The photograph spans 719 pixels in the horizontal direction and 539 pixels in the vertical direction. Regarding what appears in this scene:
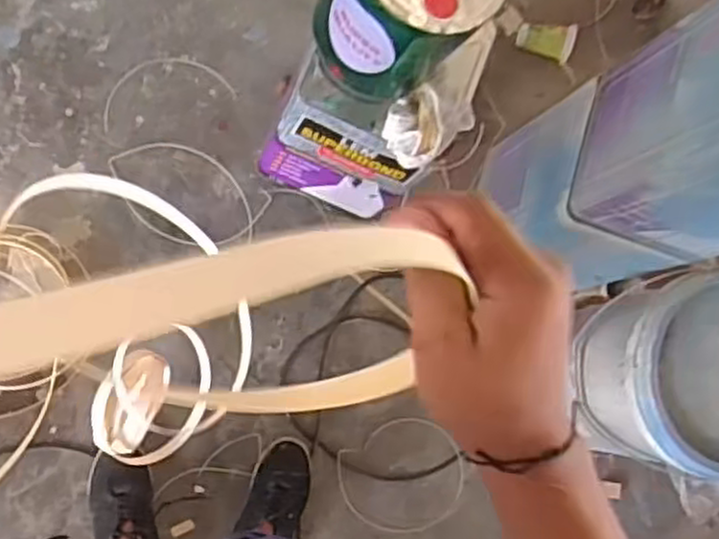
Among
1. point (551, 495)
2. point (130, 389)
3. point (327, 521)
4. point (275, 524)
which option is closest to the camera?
point (551, 495)

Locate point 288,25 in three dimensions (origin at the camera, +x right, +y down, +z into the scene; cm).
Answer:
(-14.4, -45.3, 149.4)

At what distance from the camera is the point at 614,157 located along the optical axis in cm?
108.8

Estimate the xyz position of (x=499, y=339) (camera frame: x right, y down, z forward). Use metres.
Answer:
(0.054, 0.029, 0.305)

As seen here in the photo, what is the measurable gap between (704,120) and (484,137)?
1.921 ft

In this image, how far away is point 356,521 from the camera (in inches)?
54.01

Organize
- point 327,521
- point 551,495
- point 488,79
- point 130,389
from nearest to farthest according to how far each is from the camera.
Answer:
1. point 551,495
2. point 130,389
3. point 327,521
4. point 488,79

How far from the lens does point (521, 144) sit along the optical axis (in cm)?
140.7

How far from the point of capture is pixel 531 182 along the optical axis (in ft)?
4.25

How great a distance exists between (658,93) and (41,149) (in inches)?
37.18

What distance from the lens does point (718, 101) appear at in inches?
36.45

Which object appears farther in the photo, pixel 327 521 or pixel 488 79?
pixel 488 79

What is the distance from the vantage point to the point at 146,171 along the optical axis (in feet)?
4.36

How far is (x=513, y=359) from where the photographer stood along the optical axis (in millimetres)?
306

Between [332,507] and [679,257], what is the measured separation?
0.70 m

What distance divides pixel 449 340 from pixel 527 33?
1401 millimetres

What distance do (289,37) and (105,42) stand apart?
1.145ft

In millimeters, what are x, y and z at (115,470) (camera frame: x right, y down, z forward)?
(-403, 331, 1173)

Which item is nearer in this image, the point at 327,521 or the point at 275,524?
the point at 275,524

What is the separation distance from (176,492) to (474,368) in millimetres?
1053

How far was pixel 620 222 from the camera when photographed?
1.13 m

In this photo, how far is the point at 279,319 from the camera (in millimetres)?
1336
